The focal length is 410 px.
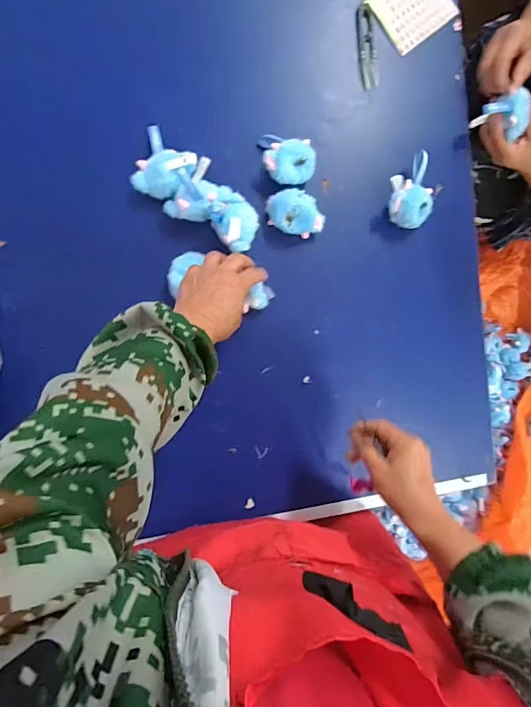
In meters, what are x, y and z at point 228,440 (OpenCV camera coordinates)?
(-0.052, 0.122, 0.579)

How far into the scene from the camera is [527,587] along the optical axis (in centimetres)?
32.8

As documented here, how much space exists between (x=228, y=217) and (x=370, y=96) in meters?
0.26

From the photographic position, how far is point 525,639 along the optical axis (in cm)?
30.3

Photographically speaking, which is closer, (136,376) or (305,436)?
(136,376)

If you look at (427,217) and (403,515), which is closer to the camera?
(403,515)

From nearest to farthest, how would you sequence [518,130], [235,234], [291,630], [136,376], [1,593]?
1. [1,593]
2. [291,630]
3. [136,376]
4. [235,234]
5. [518,130]

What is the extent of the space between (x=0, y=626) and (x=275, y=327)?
460 mm

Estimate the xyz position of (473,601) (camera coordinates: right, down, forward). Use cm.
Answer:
(16.5, 19.6, 32.8)

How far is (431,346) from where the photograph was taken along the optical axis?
0.60 metres

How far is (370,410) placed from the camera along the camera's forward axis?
23.56 inches

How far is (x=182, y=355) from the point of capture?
358 millimetres

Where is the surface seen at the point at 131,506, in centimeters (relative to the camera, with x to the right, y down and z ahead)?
(-8.4, 9.7, 26.2)

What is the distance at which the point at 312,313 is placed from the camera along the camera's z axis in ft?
1.88

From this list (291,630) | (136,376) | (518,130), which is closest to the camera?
(291,630)

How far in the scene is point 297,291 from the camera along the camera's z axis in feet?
1.86

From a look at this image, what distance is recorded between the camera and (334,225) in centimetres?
56.1

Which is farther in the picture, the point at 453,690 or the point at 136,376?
the point at 136,376

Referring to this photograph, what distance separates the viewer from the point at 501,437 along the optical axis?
1.18 metres

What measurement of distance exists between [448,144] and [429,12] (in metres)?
0.17

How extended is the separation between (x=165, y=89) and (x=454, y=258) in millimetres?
477

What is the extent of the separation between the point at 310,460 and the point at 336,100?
491 millimetres

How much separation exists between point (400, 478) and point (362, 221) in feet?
1.12
